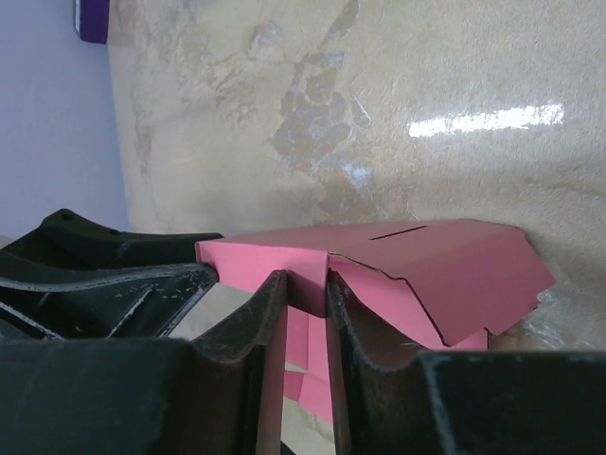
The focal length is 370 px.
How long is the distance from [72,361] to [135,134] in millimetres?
601

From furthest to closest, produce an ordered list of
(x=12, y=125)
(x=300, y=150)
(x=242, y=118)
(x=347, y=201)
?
(x=12, y=125) → (x=242, y=118) → (x=300, y=150) → (x=347, y=201)

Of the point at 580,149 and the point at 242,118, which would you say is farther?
the point at 242,118

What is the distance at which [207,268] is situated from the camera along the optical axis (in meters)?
0.203

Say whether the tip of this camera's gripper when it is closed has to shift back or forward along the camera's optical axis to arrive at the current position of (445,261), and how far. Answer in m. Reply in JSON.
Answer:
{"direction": "back", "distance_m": 0.029}

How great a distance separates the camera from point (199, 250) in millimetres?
219

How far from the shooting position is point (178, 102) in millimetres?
416

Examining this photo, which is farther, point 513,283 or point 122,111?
point 122,111

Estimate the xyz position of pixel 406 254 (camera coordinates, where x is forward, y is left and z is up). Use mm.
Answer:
(125, -32, -7)

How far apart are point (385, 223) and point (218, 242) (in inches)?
3.60

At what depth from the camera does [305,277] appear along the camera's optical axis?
13.7cm

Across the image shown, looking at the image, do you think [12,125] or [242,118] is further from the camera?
[12,125]

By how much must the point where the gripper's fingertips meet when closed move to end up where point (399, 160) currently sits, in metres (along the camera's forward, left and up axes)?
(0.048, -0.048, 0.056)

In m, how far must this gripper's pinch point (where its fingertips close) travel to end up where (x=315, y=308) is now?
0.019

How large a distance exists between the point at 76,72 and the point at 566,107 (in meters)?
0.719

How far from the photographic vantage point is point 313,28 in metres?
0.233

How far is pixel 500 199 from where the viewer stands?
0.521 feet

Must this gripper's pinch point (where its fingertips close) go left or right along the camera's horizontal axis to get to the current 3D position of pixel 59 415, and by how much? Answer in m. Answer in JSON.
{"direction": "left", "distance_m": 0.019}

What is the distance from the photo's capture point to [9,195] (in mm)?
578

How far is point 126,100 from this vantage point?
1.888ft

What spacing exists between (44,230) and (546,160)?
0.278m

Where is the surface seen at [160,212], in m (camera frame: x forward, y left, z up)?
(0.519, 0.210, 0.029)

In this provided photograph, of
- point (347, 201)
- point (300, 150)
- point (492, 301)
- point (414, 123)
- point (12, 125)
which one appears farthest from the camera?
point (12, 125)

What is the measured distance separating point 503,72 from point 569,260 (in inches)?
3.13

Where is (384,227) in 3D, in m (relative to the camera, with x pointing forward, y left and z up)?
(0.182, -0.036, 0.003)

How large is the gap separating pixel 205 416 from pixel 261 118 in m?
0.275

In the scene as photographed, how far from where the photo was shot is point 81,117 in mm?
625
